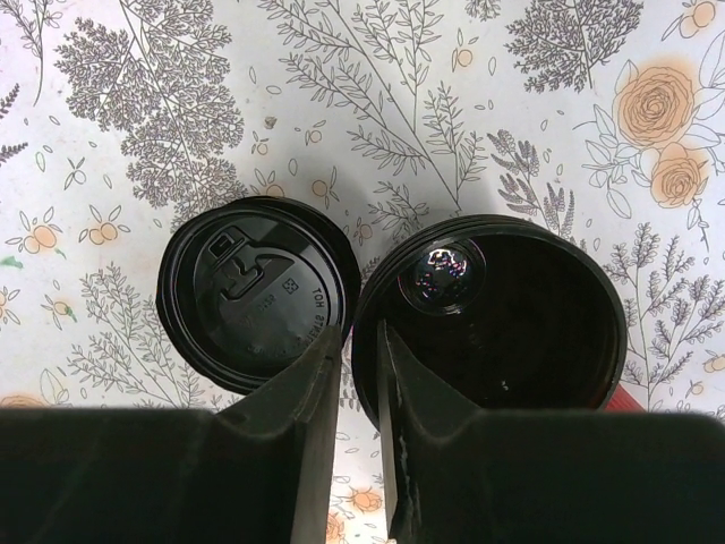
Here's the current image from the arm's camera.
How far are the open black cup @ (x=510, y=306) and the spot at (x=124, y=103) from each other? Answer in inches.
About 8.4 inches
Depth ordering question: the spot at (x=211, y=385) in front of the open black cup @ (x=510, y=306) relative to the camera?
No
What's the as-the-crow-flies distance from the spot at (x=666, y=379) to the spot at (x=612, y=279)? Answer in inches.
About 3.1 inches
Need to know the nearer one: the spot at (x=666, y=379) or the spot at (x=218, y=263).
The spot at (x=218, y=263)
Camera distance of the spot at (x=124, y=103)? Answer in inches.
About 8.8 inches
